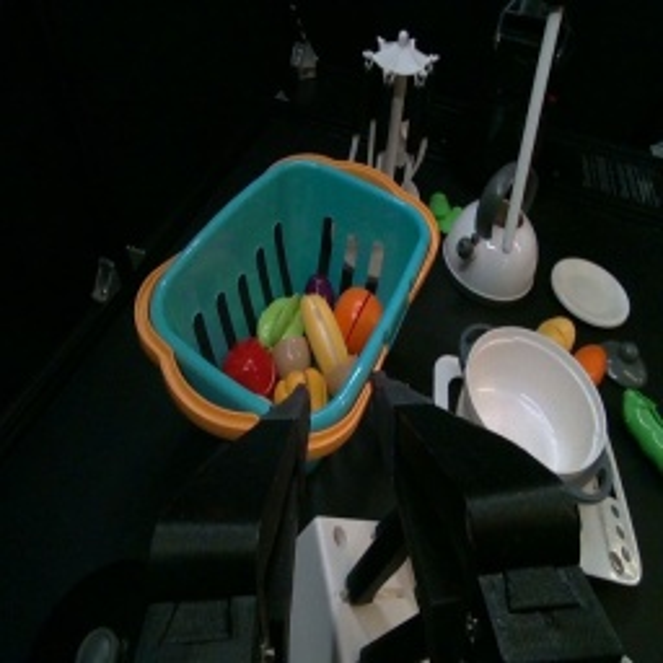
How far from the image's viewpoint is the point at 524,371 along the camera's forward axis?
444 mm

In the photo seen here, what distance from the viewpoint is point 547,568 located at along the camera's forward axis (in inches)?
2.80

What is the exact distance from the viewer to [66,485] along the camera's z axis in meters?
0.398

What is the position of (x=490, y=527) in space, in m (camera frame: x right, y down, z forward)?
(0.028, 0.025, 0.071)

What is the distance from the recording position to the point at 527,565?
0.071m

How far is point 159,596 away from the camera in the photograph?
0.225ft

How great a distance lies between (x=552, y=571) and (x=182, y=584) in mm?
64

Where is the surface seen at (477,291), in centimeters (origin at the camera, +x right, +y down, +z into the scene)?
(20.3, -4.5, 56.8)

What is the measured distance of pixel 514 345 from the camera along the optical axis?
44.2 cm

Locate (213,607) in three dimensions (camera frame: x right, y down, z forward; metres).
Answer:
(-0.020, 0.035, 0.069)

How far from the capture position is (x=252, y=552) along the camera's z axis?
0.226ft

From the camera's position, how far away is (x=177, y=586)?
69mm

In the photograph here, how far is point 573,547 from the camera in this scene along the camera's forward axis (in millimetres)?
71
